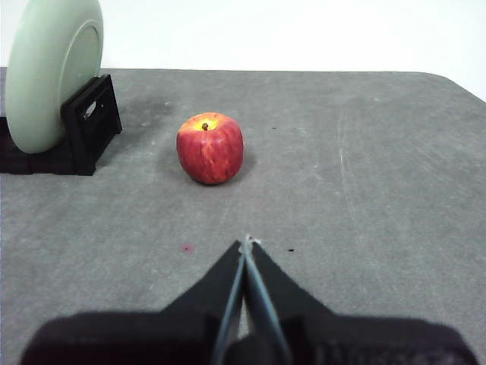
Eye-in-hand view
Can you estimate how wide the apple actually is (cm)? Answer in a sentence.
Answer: It measures about 6.8 cm.
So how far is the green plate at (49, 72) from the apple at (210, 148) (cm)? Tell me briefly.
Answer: Best guess: 15.8 cm.
